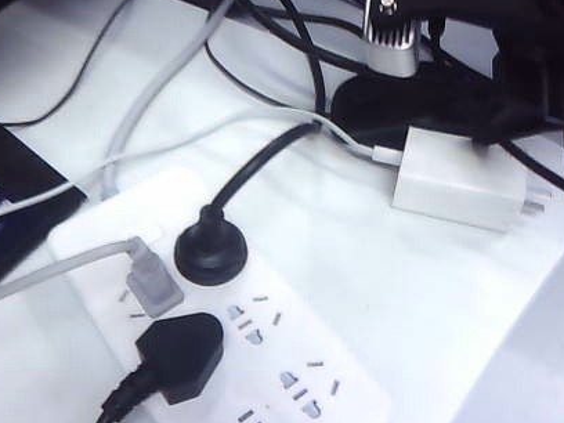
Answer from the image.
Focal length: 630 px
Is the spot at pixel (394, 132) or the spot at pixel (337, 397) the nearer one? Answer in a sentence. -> The spot at pixel (337, 397) is the nearer one.
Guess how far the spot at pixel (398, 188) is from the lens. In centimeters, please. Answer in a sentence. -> The depth is 37.2 cm.
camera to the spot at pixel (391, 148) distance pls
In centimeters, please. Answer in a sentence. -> I'd estimate 40.1 cm.
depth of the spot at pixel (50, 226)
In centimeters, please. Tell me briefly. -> About 37.5 cm.
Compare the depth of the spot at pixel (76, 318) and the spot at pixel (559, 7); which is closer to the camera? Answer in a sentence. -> The closer one is the spot at pixel (559, 7).
